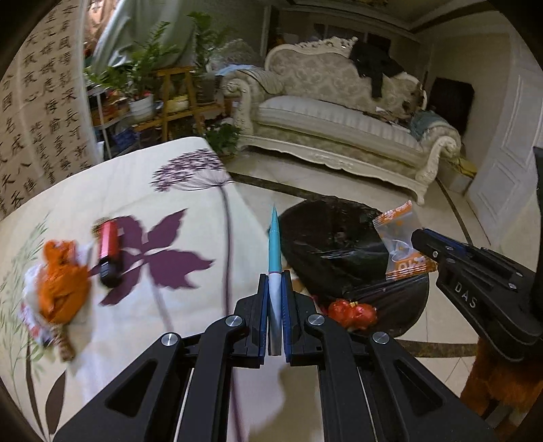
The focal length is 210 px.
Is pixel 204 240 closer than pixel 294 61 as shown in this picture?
Yes

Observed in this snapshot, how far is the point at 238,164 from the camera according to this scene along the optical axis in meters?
1.50

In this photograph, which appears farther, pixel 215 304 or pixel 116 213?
pixel 116 213

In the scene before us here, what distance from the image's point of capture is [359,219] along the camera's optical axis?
14.99 inches

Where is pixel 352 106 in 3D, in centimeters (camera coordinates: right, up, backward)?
(71.6, 111.0, -156.7)

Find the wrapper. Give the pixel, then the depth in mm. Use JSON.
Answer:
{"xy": [400, 244], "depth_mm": 169}

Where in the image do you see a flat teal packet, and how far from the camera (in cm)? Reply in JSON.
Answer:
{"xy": [275, 244], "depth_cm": 13.0}

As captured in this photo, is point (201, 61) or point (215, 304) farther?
point (201, 61)

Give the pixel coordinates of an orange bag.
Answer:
[60, 285]

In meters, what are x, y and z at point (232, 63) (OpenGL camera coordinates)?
(-0.606, 2.404, -2.289)

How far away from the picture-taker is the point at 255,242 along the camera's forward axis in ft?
0.62

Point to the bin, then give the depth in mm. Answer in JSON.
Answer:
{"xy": [325, 238], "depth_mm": 406}

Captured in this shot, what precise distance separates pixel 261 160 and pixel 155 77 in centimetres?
101.1

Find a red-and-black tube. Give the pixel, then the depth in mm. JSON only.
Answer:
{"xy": [109, 251], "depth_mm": 143}

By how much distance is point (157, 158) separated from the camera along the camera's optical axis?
298mm

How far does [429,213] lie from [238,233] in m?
1.73

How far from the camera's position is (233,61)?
7.590 feet

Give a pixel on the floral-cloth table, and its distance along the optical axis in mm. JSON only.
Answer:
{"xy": [142, 190], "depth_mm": 234}

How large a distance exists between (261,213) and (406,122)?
137.9 cm

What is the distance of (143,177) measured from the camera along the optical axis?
256 millimetres

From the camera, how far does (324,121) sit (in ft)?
4.04

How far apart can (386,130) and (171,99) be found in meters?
1.37

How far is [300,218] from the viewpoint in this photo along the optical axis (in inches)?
14.50
